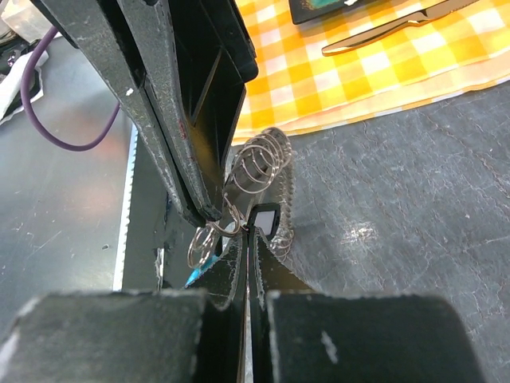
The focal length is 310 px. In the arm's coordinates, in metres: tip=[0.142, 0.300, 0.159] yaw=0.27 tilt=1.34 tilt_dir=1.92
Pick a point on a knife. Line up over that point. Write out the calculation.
Knife: at (417, 19)
Where the gripper would land: (249, 235)
Error right in the image ≈ 0.146 m
Error up in the image ≈ 0.264 m
Image right, in the arm's axes = (cos(yaw), sin(yaw)) = (cos(0.27), sin(0.27)) = (0.964, 0.267)
Image up, in the arm's axes = (-sin(yaw), cos(yaw)) = (-0.267, 0.964)
Move = error right · image right + error up · image up = 0.146 · (0.964, 0.267) + 0.264 · (-0.267, 0.964) = (0.070, 0.293) m
Target = tip + move = (0.142, 0.300) + (0.070, 0.293) = (0.212, 0.593) m
Length of the move = √(0.070² + 0.293²) = 0.301 m
Lined up already (within 0.02 m)? 0.301 ≥ 0.02, so no
